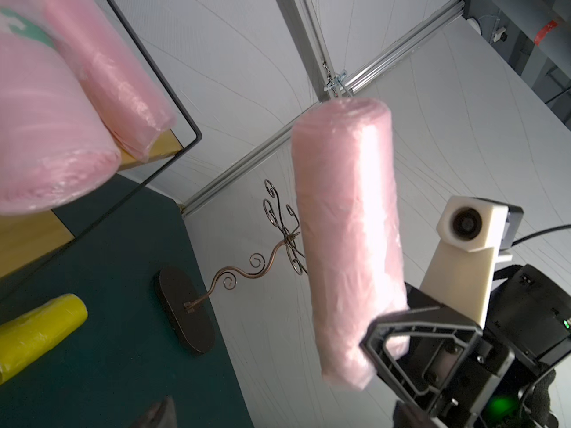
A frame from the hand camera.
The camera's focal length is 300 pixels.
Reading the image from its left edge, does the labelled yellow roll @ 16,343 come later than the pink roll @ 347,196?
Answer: no
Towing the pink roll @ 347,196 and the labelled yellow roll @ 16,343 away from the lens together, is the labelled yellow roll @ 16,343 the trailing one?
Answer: no
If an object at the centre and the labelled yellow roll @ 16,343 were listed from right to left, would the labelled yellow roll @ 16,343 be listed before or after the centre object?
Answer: after
